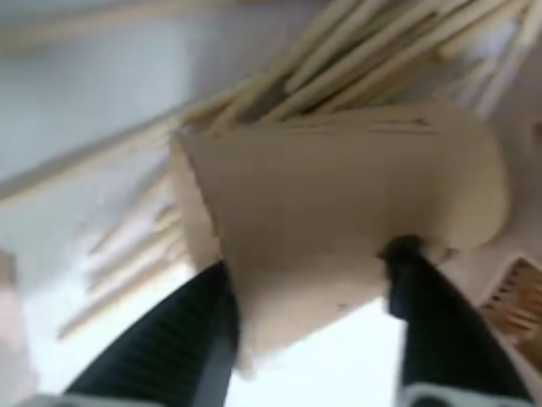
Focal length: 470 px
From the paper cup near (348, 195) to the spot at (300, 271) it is 24 millimetres.
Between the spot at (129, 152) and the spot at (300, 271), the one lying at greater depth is the spot at (129, 152).
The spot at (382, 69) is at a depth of 170 millimetres.
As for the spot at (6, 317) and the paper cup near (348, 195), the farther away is the spot at (6, 317).
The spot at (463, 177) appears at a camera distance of 143 millimetres.
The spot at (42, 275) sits 171 millimetres from the camera.
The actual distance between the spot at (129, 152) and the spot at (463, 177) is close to 109 millimetres.
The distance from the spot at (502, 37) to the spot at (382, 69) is 53 millimetres.
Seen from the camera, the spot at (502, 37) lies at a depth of 181 millimetres.
